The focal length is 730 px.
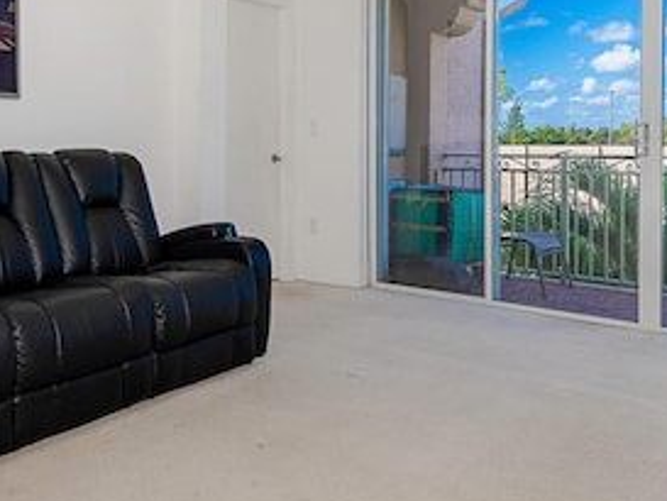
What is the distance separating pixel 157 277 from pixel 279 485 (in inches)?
41.4

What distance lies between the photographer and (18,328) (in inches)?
91.5

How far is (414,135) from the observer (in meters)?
4.98

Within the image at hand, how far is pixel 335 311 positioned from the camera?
447 centimetres

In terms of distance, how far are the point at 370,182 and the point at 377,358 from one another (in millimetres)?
1894

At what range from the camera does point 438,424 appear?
275cm

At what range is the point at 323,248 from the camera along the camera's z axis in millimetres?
5387

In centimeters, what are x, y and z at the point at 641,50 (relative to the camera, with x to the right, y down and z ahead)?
(164, -109, 396)

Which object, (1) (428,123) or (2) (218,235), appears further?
(1) (428,123)

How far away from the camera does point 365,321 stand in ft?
13.9

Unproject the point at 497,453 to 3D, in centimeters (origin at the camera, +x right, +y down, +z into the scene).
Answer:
(52, 64, 253)

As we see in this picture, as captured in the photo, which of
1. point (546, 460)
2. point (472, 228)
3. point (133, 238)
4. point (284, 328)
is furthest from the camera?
point (472, 228)

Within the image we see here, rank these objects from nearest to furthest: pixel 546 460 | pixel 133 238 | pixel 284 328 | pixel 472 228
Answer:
pixel 546 460 → pixel 133 238 → pixel 284 328 → pixel 472 228

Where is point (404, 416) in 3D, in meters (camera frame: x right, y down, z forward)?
(0.25, 0.59, 2.81)

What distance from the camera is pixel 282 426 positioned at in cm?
269

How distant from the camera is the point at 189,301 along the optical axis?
9.58 ft

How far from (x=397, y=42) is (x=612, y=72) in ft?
4.87

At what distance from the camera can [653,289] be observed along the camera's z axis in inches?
162

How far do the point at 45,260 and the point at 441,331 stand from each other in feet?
6.90

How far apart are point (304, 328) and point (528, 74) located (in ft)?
6.64

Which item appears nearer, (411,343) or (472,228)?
(411,343)

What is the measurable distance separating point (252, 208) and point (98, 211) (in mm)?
1985

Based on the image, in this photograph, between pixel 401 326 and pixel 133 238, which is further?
pixel 401 326
